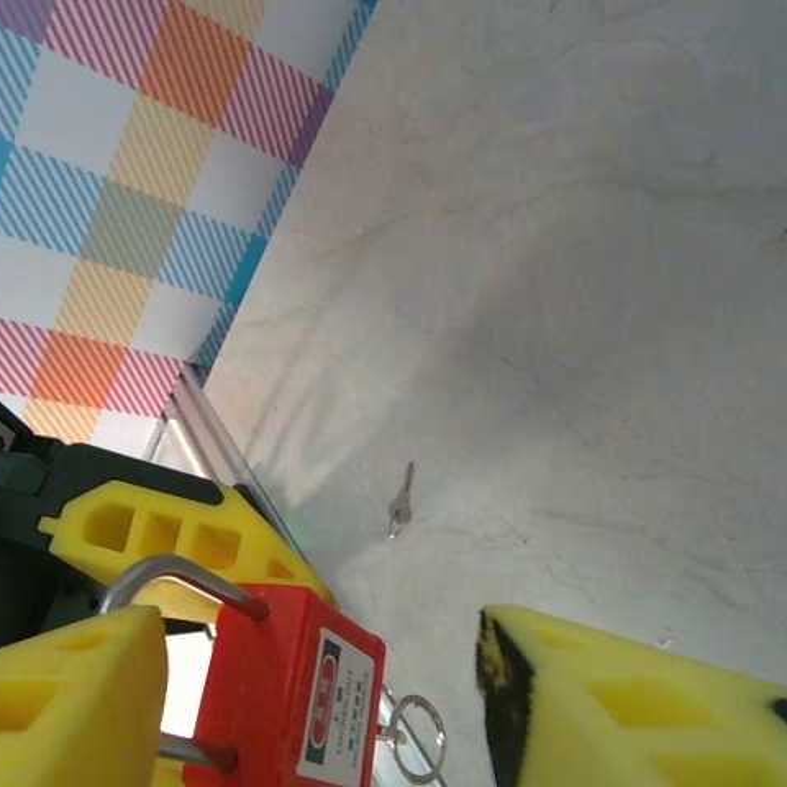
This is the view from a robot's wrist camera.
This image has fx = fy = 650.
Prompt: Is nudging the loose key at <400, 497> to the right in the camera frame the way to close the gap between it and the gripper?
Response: no

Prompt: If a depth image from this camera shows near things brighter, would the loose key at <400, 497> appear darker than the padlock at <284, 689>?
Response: yes

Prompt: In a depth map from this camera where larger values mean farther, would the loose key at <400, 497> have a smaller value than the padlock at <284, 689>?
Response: no

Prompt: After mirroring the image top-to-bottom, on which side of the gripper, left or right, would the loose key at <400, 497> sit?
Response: right

